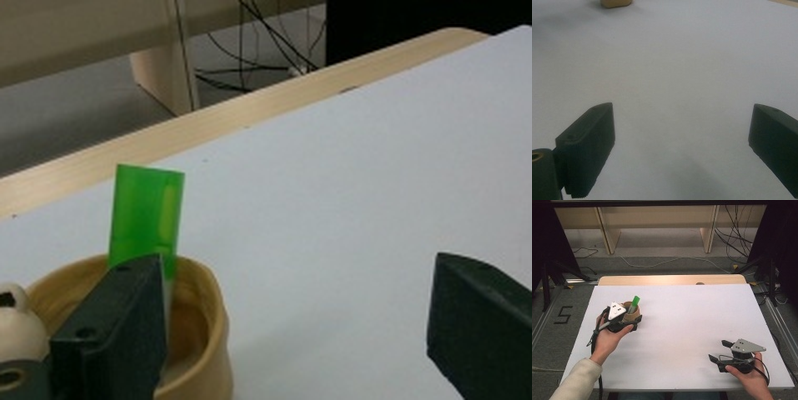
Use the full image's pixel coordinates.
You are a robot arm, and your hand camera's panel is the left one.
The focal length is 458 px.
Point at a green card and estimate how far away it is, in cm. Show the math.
Position in the image: (145, 216)
Edge pixels: (113, 221), (177, 227)
Size in the image = √((177 − 113)² + (227 − 221)²) = 64 px
True size ≈ 2.3 cm
Distance from the camera = focal length × true size / size in the image = 458 × 2.3 / 64 = 16.5 cm
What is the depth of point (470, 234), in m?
0.29
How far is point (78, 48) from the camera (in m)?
1.46
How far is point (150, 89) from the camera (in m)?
2.06
